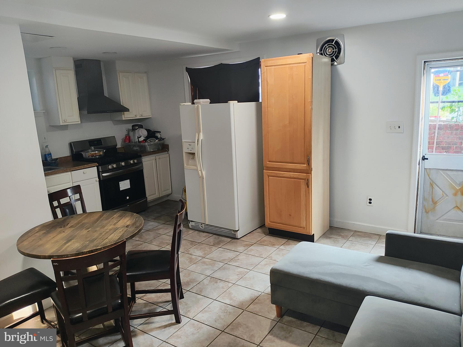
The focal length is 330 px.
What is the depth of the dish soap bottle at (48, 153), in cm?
478.2
